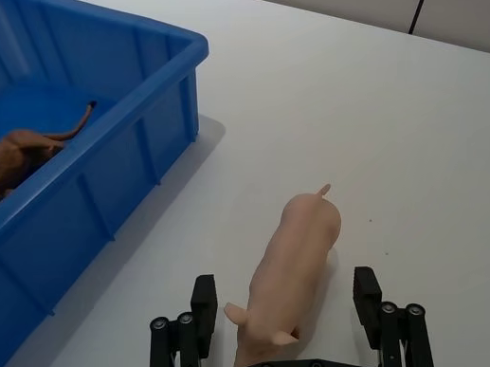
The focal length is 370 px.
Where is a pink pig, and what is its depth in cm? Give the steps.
Position in the image: (299, 240)
Edges: (259, 263), (316, 297)
Size in the image = √((316 − 259)² + (297 − 263)²) = 66 px
Physical size ≈ 2.8 cm
Distance = focal length × physical size / size in the image = 370 × 2.8 / 66 = 15.7 cm
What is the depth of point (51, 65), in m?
0.288
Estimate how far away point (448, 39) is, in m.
0.416
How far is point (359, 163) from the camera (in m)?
0.269
